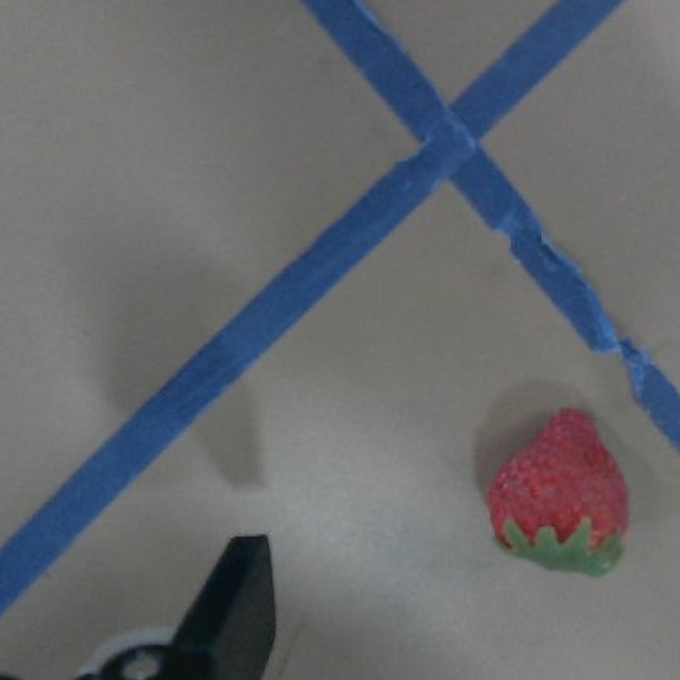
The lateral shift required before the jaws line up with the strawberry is 1.3 cm to the right.
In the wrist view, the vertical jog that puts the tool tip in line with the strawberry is 1.0 cm up.
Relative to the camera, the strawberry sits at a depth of 16.1 cm.
